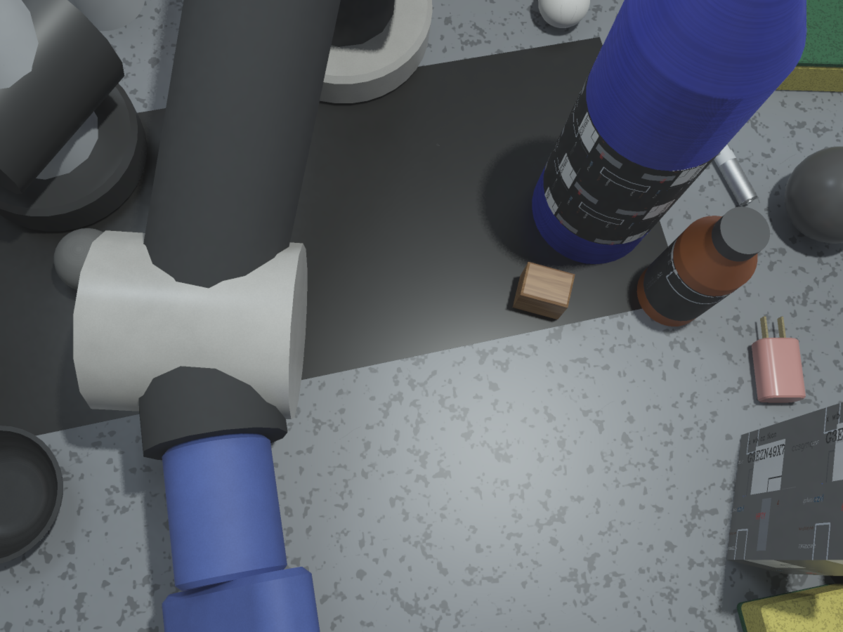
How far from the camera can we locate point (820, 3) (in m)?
0.647

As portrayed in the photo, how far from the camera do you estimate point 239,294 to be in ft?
1.465

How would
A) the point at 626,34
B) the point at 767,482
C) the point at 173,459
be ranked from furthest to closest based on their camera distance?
1. the point at 767,482
2. the point at 173,459
3. the point at 626,34

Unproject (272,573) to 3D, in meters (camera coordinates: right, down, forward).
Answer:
(-0.073, 0.126, 0.415)

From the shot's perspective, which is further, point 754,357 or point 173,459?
point 754,357

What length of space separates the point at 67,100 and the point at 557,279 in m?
0.329

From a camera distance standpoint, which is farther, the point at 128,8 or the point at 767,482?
the point at 128,8

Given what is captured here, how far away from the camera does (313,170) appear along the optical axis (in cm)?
62.2

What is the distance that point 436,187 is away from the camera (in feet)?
2.052

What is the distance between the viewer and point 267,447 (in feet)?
1.526

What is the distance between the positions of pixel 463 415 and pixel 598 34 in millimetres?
326

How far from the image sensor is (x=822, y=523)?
0.457 m

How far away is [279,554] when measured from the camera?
1.467ft

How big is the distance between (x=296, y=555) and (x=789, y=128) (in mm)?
491

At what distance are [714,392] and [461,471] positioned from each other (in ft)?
0.623

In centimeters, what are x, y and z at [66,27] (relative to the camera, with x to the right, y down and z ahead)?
(-20.6, -16.7, 49.0)

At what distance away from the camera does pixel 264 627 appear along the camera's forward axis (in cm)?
40.5
